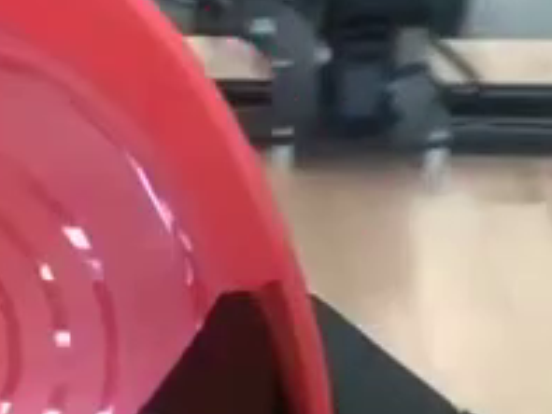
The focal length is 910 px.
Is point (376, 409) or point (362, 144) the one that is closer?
point (376, 409)

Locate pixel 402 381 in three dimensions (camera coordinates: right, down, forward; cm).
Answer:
(1.1, 1.6, 8.6)

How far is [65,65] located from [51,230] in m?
0.03

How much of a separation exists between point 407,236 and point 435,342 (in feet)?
0.24

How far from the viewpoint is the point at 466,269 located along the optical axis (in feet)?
1.58

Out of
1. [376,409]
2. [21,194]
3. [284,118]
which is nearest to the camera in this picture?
[376,409]

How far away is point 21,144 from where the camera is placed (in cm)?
13.3

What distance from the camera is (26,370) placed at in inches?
5.51

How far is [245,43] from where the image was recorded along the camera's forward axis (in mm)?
622

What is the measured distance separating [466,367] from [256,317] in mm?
349

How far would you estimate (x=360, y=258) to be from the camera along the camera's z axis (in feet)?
1.58

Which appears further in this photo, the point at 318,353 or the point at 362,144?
the point at 362,144

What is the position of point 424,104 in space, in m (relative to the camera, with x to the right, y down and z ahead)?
(0.084, -0.060, 0.557)

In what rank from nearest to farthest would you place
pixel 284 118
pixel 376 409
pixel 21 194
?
pixel 376 409, pixel 21 194, pixel 284 118

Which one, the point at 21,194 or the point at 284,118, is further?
the point at 284,118

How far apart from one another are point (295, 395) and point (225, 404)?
0.41 inches

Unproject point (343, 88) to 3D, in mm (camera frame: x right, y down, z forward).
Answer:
(36, -67, 534)

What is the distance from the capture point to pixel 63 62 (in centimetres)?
12.7

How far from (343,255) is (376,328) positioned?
51 mm

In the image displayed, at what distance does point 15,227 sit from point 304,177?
40.1cm

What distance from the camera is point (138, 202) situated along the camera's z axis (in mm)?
134

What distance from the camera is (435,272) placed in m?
0.48

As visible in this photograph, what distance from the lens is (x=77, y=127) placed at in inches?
5.20
